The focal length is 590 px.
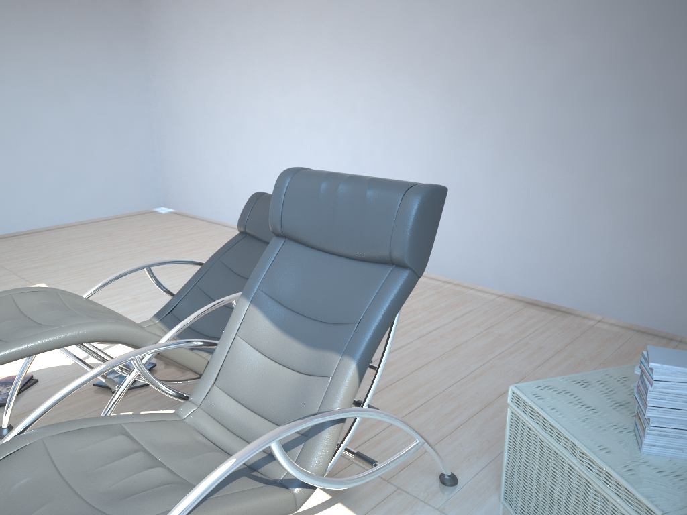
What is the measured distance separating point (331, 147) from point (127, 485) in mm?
4162

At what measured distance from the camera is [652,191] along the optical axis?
3671 millimetres

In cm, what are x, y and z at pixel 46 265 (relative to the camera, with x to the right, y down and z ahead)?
(-272, 7, 545)

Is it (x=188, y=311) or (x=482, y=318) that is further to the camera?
(x=482, y=318)

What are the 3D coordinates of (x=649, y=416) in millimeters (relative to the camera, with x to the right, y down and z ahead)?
(905, 471, 1758)

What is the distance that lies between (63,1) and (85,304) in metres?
5.07

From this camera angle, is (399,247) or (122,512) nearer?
(122,512)

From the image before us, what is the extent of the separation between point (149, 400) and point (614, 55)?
338 cm

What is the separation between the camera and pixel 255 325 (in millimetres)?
2275

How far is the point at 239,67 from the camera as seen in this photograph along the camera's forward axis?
6104 mm

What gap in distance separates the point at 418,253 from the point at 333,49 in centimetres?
367

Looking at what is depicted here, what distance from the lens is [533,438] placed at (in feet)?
6.87

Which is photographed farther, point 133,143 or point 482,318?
point 133,143

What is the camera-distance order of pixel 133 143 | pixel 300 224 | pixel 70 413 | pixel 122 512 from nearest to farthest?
1. pixel 122 512
2. pixel 300 224
3. pixel 70 413
4. pixel 133 143

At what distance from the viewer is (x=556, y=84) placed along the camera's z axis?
393 centimetres

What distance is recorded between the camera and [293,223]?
2.35m

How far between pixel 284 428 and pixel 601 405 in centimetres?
113

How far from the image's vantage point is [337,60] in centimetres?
518

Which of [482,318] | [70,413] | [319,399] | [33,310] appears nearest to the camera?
[319,399]

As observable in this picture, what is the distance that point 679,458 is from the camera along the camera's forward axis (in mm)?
1765

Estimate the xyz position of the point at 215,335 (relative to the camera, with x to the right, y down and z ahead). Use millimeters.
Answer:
(-636, 389, 2961)

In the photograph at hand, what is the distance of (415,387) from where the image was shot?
10.6 ft

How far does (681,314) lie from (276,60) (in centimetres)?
408
